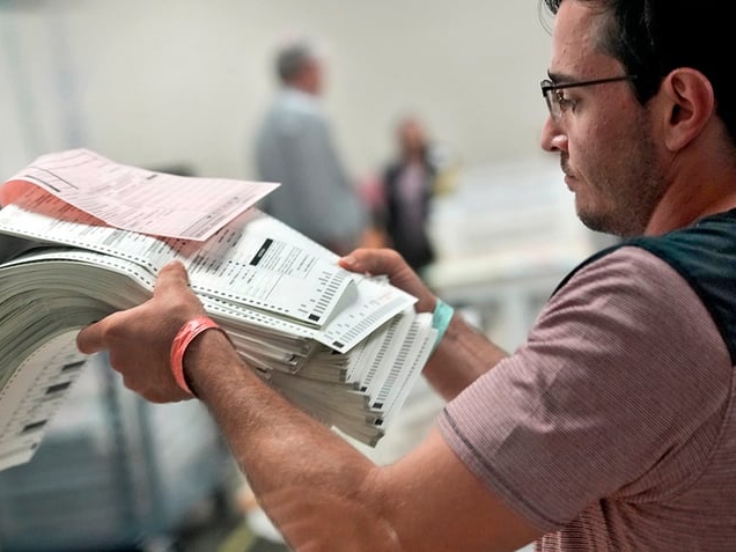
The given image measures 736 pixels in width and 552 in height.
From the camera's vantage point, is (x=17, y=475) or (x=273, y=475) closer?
(x=273, y=475)

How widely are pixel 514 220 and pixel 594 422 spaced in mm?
2710

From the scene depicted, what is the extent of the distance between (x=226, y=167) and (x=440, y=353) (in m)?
3.82

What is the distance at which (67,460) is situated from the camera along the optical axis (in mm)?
2843

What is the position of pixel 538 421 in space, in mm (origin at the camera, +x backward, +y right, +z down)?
(-793, 129, 110)

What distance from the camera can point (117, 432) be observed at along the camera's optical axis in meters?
2.83

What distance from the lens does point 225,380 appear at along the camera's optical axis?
34.7 inches

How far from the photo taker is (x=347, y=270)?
107 centimetres

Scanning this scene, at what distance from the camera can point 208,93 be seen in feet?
18.5

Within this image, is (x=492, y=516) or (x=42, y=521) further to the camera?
(x=42, y=521)

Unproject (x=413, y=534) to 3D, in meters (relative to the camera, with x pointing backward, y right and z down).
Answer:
(-0.81, 0.04, 0.20)

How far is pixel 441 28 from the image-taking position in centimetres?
576

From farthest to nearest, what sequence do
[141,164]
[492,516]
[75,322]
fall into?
[141,164] → [75,322] → [492,516]

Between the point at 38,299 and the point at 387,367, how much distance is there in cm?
33

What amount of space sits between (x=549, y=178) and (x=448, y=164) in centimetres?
172

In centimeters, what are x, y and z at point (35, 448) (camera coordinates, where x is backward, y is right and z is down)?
(-117, -38, 20)

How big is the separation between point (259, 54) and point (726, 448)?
16.9ft

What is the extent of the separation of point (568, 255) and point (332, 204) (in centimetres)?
94

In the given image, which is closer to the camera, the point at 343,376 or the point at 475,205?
the point at 343,376

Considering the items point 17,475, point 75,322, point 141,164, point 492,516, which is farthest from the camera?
point 17,475

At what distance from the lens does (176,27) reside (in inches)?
214

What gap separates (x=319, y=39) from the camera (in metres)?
5.80

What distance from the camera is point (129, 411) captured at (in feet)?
9.45
